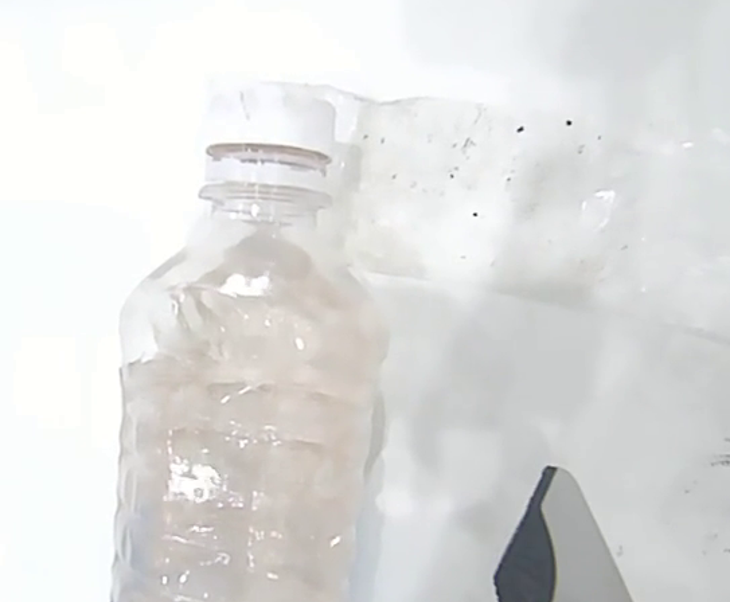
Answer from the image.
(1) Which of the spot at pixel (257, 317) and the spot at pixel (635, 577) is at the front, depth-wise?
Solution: spot at pixel (257, 317)
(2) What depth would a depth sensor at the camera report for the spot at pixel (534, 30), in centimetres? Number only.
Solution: 19.0
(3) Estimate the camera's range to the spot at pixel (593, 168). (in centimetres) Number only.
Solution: 19.2
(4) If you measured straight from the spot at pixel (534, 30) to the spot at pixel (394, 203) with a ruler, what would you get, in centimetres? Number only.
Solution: 5.3
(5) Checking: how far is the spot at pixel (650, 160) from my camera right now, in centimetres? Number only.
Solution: 19.2
